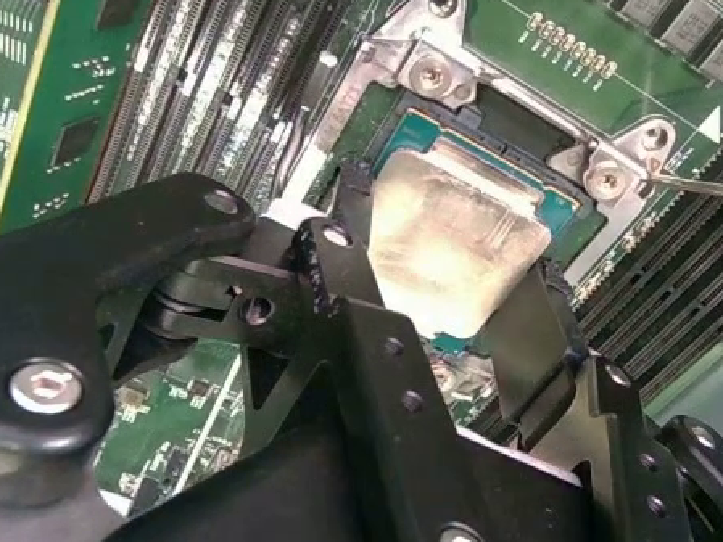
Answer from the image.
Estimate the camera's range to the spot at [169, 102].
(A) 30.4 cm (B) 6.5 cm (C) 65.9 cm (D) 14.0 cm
D
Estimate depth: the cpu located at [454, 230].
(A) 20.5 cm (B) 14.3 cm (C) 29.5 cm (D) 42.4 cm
B
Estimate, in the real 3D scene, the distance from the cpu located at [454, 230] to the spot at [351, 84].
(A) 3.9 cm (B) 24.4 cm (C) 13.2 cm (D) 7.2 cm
A
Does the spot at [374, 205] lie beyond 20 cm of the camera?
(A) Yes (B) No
B
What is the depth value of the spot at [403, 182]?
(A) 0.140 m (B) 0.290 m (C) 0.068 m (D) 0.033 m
A
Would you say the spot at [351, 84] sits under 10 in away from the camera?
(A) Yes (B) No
A
